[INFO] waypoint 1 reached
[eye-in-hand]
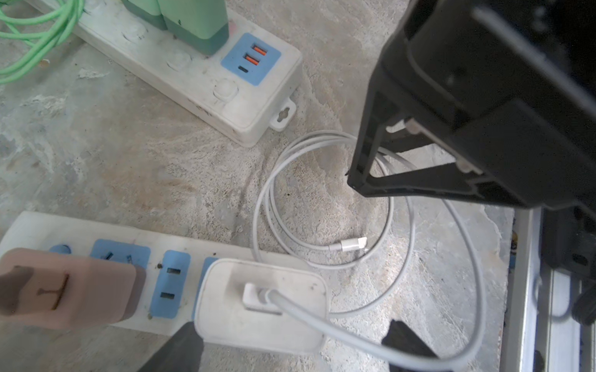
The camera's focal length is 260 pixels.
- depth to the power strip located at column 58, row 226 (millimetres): 173
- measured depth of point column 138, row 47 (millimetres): 191
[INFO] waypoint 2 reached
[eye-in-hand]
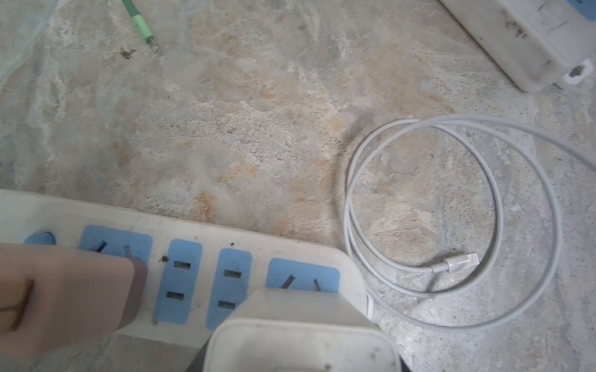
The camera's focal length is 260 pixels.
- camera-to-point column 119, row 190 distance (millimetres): 152
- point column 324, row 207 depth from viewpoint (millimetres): 154
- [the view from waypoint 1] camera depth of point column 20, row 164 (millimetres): 186
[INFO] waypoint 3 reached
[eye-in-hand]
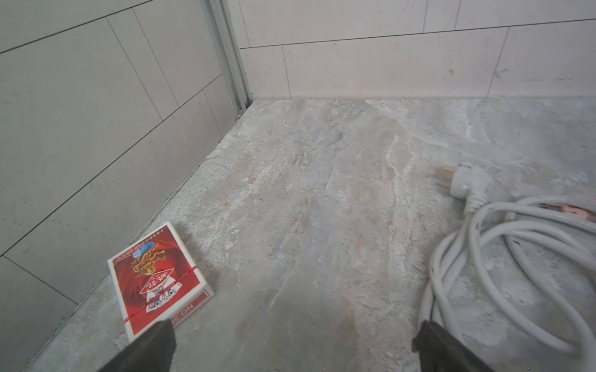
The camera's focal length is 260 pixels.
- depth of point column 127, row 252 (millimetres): 228
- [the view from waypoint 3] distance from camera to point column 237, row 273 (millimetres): 217
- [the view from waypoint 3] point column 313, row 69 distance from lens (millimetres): 425
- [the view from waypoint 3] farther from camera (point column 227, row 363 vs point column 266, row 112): point column 266, row 112
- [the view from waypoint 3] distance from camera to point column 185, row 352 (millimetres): 181
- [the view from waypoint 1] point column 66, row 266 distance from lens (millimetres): 109
